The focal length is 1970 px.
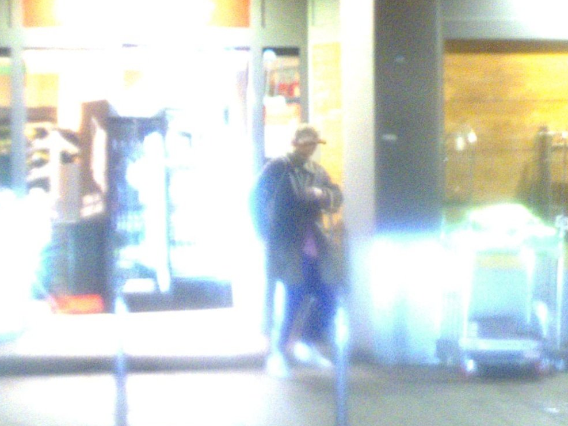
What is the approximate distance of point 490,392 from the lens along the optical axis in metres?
14.3

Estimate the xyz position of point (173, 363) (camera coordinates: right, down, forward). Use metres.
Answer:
(-0.81, 1.10, 14.50)

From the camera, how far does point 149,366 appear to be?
14.4m

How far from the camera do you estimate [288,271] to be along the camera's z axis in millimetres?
13873

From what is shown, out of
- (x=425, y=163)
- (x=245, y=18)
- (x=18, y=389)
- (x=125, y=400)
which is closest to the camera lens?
(x=125, y=400)

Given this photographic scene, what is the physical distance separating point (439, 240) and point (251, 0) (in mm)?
2542

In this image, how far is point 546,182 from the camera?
14.8 m

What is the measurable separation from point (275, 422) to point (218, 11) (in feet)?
16.1

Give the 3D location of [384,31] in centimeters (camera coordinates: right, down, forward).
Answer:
(75, -134, 1457)

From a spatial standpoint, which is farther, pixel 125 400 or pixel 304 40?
pixel 304 40

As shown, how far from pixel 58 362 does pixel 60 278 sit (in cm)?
128

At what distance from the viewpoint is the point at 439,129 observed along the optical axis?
1470cm

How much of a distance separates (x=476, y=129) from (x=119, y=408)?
12.4 feet

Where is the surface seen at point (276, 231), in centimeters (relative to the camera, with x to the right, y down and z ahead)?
(-5, 13, 1391)

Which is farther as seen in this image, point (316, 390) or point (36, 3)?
point (36, 3)

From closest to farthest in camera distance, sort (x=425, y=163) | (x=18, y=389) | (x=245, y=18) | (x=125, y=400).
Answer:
(x=125, y=400)
(x=18, y=389)
(x=425, y=163)
(x=245, y=18)

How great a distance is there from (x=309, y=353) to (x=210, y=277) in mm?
4436

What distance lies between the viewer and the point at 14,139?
15.5 metres

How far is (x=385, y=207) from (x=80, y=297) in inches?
167

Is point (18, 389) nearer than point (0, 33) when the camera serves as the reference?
Yes

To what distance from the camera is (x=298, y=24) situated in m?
15.7

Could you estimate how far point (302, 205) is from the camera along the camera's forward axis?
13.9 meters

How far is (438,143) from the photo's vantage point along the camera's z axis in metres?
14.7
